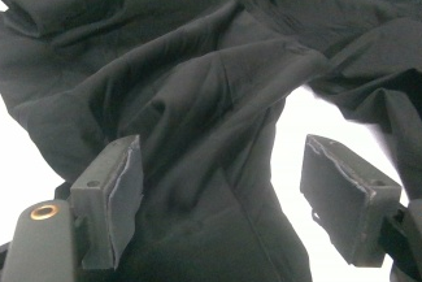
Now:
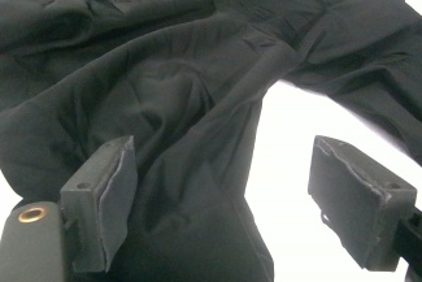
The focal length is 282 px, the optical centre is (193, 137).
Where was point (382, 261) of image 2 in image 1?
on the gripper
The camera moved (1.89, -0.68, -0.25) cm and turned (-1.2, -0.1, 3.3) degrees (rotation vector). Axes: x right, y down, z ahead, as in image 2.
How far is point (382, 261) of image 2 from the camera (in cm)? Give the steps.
Match in image 1: it moves with the camera, so can't triangulate
Depth ≈ 6.6 cm
